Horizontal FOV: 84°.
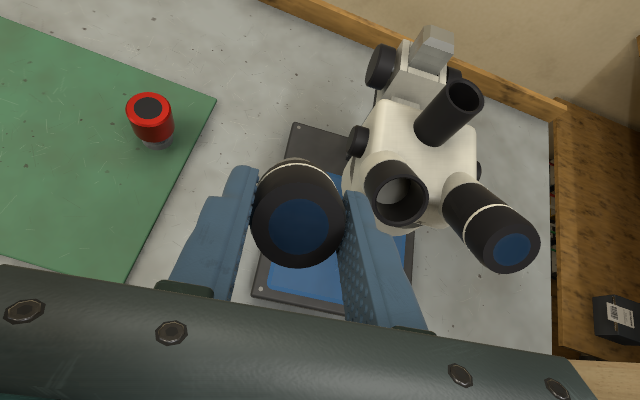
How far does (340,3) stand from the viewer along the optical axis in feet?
4.422

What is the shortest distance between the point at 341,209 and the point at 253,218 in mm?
32

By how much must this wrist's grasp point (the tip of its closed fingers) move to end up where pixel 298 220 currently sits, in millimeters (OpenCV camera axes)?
(2, 8, -24)

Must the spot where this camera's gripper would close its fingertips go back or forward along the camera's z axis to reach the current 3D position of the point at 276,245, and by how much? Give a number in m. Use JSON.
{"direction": "back", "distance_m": 0.022}

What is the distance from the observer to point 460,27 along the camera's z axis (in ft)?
4.287

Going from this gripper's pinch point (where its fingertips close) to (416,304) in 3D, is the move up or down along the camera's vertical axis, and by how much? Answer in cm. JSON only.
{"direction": "down", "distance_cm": 2.9}

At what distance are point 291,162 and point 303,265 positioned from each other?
44 millimetres

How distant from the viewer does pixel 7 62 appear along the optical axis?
0.447 meters

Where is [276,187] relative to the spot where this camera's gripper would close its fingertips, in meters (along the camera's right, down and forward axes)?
(-0.006, -0.004, -0.029)

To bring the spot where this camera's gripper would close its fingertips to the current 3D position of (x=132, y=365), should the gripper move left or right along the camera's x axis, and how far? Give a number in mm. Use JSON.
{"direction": "left", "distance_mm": 17}

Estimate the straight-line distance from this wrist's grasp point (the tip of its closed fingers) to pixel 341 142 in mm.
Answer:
371

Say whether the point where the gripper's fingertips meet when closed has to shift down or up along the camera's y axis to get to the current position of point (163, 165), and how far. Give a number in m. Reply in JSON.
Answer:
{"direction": "up", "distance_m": 0.043}

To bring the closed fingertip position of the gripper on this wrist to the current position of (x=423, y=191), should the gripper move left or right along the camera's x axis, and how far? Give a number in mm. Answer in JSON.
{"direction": "right", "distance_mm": 75}

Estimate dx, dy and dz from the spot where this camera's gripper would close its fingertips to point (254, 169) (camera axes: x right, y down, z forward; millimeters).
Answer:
(-17, -12, -10)

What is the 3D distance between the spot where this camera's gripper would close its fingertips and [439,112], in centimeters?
14.8

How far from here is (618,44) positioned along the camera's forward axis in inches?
47.72

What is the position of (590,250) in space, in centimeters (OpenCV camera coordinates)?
(91.4, 17.1, 119.3)

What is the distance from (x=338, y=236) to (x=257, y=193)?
0.112ft

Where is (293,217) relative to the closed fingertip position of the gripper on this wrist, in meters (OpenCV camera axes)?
(0.000, 0.007, -0.025)

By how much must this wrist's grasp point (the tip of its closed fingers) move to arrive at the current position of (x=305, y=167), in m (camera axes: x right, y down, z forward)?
(0.004, -0.012, -0.012)
